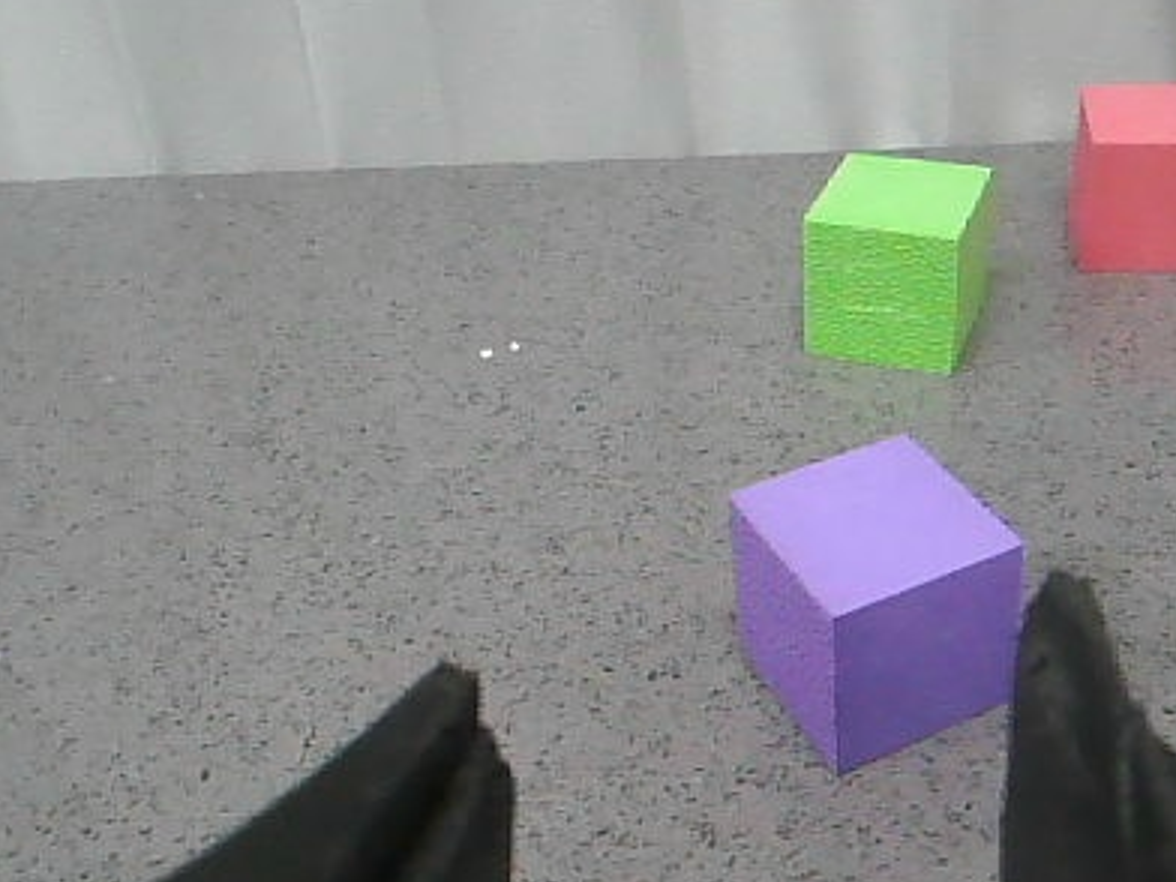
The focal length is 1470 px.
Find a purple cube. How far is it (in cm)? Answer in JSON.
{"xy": [877, 571], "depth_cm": 38.5}
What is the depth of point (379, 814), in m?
0.090
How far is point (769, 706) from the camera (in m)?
0.429
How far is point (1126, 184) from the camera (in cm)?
60.6
